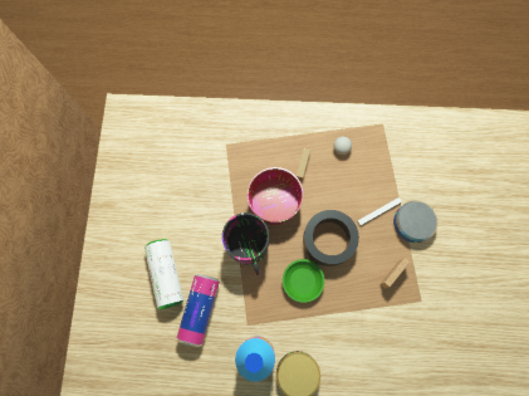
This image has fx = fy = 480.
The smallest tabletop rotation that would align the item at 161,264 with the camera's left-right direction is 74 deg.
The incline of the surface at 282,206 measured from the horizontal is 0 deg.
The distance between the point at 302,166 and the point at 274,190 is 8 centimeters.
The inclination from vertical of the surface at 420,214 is 90 deg.
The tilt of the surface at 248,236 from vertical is 90 deg.
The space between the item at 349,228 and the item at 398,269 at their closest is 8 centimeters.
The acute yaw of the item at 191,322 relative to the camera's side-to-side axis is 76 deg.
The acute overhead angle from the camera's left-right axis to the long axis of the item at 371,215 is 29 deg.
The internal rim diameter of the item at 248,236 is 8 centimeters.
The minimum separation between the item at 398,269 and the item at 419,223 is 4 centimeters.
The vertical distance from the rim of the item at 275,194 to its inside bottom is 6 centimeters.
